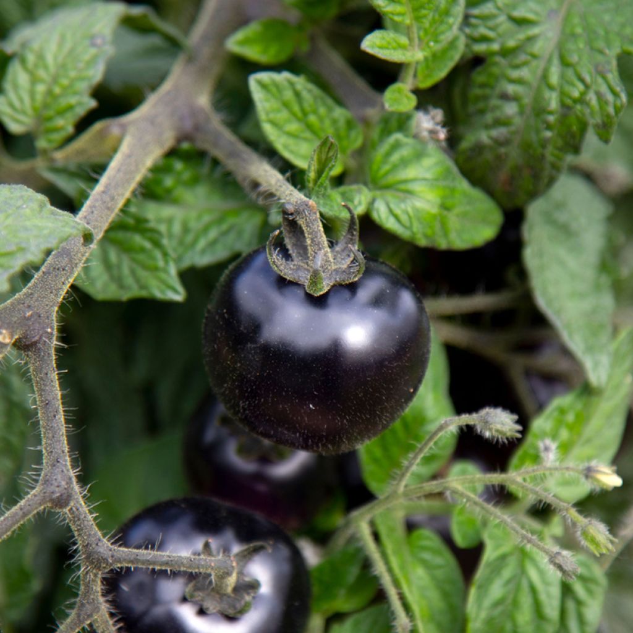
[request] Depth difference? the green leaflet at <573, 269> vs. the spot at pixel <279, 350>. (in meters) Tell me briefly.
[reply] The green leaflet at <573, 269> is farther by 0.074 meters.
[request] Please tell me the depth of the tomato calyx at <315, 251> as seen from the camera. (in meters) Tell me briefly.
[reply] About 0.195 meters from the camera.
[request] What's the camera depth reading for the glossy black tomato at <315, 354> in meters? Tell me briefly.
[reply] About 0.193 meters.
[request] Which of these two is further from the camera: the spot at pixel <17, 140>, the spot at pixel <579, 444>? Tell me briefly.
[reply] It's the spot at pixel <17, 140>.
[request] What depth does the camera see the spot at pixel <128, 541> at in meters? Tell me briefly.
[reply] 0.216 meters or so.
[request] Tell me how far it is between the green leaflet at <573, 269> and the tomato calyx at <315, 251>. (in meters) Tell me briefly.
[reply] Around 0.095 meters.
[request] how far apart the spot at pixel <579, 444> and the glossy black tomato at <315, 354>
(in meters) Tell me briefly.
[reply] roughly 0.082 meters
